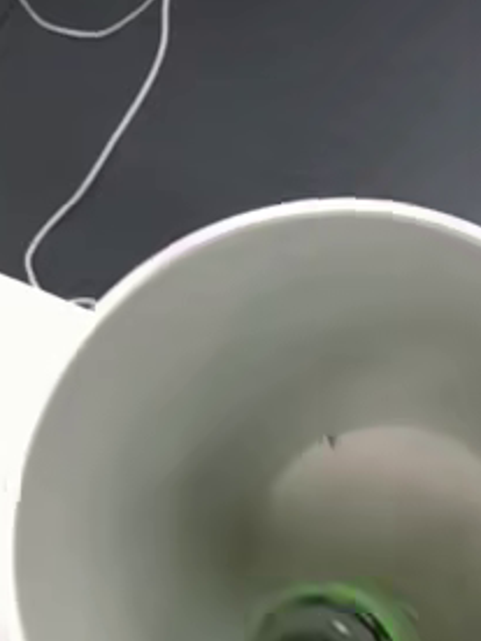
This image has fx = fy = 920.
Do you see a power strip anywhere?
no

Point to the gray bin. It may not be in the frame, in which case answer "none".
(166, 539)

